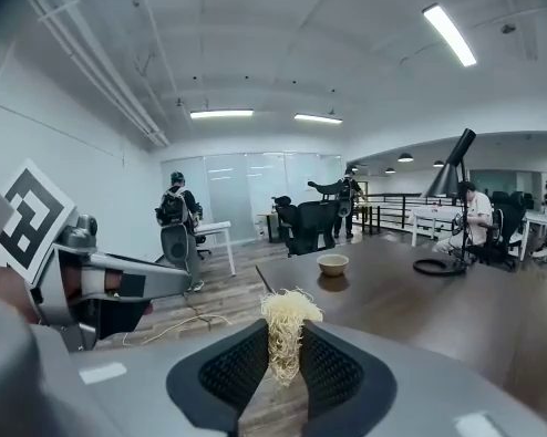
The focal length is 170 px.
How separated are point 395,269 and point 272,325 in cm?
62.4

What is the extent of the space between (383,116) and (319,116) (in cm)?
170.1

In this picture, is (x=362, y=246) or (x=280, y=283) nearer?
(x=280, y=283)

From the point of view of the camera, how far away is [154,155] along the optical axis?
12.152 feet

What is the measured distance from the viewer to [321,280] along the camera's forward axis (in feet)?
1.697

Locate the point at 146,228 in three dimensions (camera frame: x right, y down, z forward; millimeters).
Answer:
(-2635, 144, 3078)

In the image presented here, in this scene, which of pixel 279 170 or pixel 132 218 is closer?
pixel 132 218

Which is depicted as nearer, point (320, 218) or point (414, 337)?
point (414, 337)

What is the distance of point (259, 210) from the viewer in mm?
4436

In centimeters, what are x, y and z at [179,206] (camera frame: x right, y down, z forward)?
(-104.3, -15.2, 177.5)

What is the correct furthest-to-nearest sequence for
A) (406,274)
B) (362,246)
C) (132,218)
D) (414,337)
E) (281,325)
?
(132,218) > (362,246) > (406,274) > (414,337) > (281,325)

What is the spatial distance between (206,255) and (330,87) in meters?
4.779

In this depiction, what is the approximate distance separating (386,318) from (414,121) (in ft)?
14.177

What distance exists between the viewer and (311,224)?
1.746 meters

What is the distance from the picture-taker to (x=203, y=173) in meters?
4.054

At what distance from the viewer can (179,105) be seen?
7.875 feet

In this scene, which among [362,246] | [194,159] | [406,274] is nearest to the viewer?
[406,274]

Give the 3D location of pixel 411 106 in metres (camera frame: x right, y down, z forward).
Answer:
(2.842, -2.510, 2.606)

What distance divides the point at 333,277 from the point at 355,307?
0.591ft

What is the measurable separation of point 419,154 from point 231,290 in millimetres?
6100

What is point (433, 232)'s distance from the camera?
100.25 inches

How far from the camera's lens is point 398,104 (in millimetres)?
2882

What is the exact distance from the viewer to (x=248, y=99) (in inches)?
139.01
